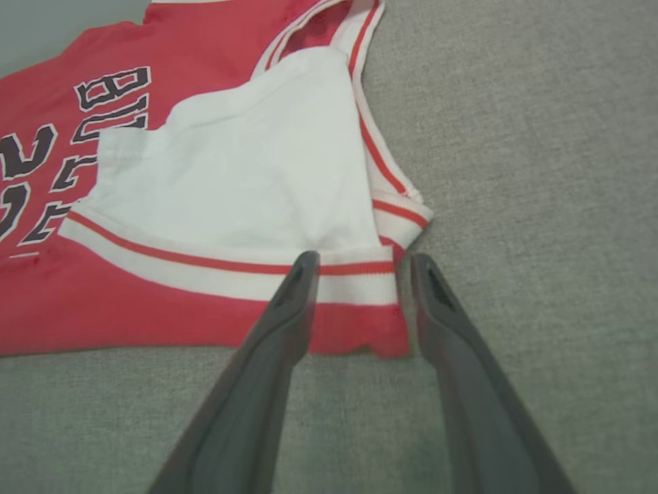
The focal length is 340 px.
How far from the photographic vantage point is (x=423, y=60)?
15.1cm

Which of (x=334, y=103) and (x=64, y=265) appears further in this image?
(x=64, y=265)

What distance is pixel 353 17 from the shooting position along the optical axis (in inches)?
6.93

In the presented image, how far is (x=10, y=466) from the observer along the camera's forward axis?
0.15 metres

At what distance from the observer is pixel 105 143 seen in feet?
0.57

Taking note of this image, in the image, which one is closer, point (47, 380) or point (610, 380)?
point (610, 380)

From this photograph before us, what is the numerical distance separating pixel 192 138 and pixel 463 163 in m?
0.13

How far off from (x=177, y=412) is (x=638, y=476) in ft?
0.47

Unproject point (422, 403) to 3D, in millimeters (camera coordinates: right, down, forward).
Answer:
(28, 48, 99)

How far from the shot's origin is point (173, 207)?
0.515 feet

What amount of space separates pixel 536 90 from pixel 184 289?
6.45 inches

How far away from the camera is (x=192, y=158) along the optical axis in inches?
6.53

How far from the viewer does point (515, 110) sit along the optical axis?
12.4cm

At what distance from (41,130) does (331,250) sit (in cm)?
23.4

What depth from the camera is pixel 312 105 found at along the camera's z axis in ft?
0.48

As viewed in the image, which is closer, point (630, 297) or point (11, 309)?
point (630, 297)

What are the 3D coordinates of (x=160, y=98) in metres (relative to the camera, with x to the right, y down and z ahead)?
(-0.096, -0.085, 0.199)

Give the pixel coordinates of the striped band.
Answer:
[351, 274]
